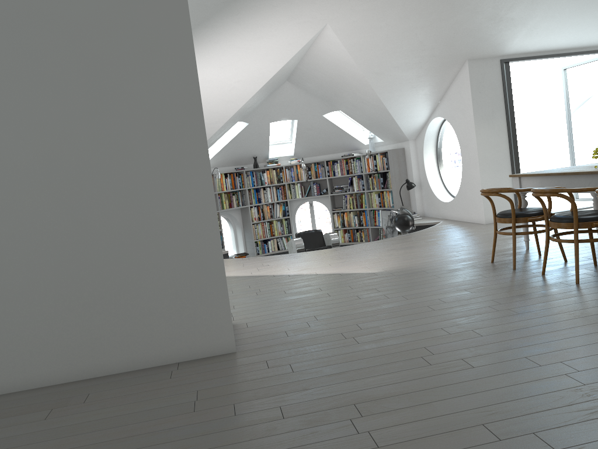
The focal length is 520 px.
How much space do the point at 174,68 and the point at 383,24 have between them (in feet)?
13.4

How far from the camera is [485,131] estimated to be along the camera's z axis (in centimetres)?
772

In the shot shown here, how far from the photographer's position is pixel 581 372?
239cm

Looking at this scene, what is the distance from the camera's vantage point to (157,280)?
127 inches

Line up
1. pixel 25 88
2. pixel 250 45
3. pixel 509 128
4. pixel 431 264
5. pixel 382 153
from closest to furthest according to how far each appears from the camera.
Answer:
pixel 25 88, pixel 431 264, pixel 250 45, pixel 509 128, pixel 382 153

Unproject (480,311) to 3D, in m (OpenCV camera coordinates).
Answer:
(1.23, 0.70, 3.51)

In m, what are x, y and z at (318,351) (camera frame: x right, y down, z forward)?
(0.12, 0.86, 3.13)

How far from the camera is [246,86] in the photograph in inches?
285

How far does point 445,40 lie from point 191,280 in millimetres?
5423

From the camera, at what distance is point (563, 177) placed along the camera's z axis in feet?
15.4

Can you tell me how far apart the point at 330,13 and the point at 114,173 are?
156 inches

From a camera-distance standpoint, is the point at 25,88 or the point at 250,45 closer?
the point at 25,88

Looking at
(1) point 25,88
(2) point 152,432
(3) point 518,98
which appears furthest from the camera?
(3) point 518,98

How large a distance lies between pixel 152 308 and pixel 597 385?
2.42 m

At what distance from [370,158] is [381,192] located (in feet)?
2.44

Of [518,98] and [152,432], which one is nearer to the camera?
[152,432]

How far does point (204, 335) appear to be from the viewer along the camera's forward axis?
3288 mm

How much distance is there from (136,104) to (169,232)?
808 millimetres

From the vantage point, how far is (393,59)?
23.9 feet

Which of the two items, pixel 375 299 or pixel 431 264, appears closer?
pixel 375 299

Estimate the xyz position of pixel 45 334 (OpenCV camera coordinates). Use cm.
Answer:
(-153, 76, 313)

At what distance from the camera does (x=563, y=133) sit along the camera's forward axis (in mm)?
10453

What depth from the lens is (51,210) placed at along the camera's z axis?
3.11 metres
